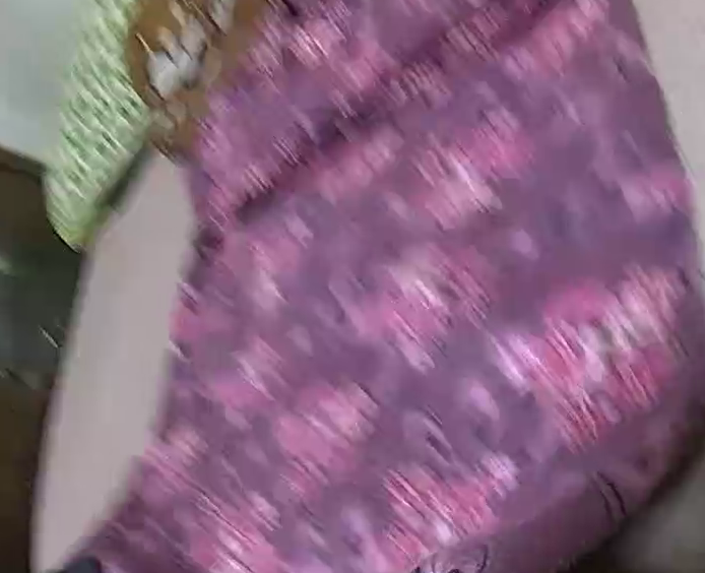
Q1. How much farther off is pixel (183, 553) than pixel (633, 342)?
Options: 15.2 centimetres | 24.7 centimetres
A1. 15.2 centimetres

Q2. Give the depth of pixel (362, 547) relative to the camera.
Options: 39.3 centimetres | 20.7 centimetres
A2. 20.7 centimetres

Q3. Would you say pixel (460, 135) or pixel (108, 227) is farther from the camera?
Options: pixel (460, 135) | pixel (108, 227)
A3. pixel (108, 227)

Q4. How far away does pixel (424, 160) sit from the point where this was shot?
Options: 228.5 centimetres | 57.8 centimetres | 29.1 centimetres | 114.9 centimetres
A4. 29.1 centimetres

